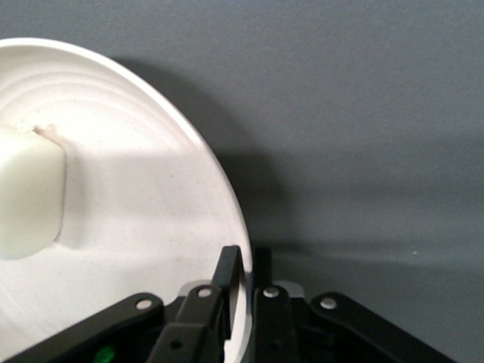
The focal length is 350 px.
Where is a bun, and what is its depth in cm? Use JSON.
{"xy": [18, 190], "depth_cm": 15.9}
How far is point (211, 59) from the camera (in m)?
0.150
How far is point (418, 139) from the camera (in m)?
0.138
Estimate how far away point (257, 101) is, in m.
0.150
